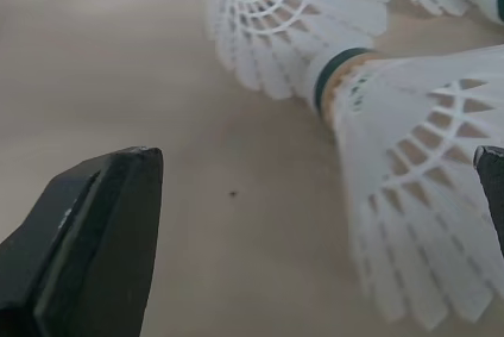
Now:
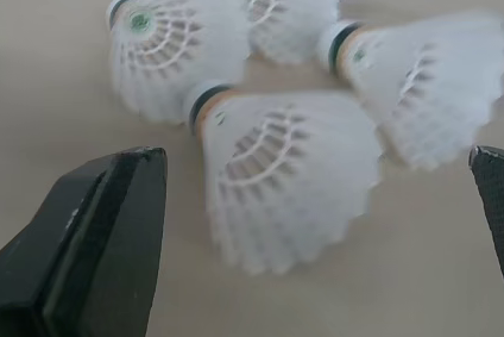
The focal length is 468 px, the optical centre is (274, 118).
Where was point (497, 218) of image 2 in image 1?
on the gripper
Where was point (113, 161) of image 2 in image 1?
on the gripper
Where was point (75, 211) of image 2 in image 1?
on the gripper
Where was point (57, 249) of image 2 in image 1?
on the gripper
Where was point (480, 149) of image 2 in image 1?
on the gripper
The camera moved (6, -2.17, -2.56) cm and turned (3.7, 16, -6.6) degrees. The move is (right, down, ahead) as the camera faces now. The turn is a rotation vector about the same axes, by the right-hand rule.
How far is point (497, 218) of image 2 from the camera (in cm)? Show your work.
Match in image 1: it moves with the camera, so can't triangulate
Depth ≈ 9.2 cm
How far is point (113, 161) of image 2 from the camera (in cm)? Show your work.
Match in image 1: it moves with the camera, so can't triangulate
Depth ≈ 8.0 cm
